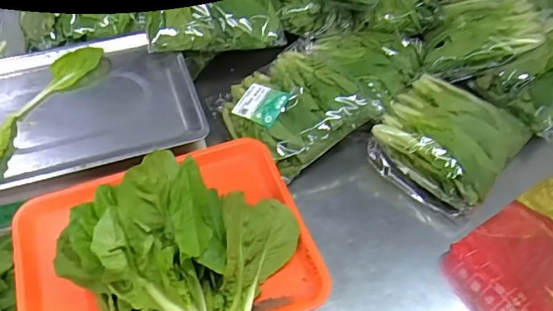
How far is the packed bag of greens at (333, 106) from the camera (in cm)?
76.8
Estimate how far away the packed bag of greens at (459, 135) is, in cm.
72.3
